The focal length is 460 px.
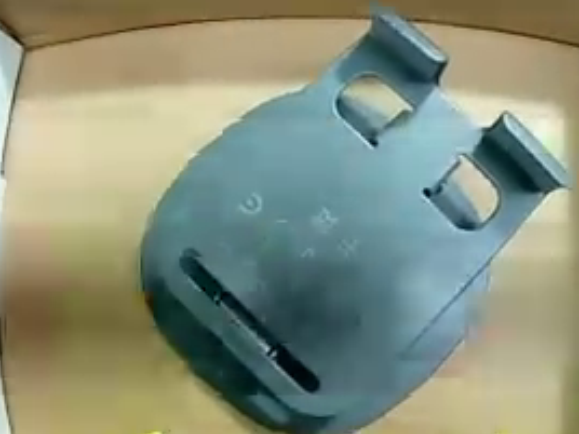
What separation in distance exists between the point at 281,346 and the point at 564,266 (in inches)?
3.06

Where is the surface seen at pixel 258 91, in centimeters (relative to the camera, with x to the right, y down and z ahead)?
(-0.9, -3.3, 11.8)

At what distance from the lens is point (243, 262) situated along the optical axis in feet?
0.32

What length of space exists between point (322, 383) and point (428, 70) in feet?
0.24

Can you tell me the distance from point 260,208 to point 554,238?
3.04 inches

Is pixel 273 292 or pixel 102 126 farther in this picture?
pixel 102 126

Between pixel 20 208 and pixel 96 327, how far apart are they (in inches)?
1.82

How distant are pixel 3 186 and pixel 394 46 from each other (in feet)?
0.40

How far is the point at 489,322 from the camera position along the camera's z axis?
105 mm

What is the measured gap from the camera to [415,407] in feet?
0.35

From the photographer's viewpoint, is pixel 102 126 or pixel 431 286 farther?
pixel 102 126

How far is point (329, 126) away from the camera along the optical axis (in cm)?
9.8

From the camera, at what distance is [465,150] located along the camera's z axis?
93mm

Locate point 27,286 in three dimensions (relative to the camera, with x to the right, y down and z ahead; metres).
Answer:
(-0.081, 0.018, 0.123)

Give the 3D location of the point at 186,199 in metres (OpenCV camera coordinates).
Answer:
(-0.024, -0.004, 0.104)

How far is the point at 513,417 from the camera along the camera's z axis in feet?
0.34

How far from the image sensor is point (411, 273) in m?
0.09

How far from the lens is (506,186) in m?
0.09

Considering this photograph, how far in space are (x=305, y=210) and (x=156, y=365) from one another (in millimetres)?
60

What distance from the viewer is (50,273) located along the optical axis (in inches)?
4.81

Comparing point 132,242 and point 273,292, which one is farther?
point 132,242
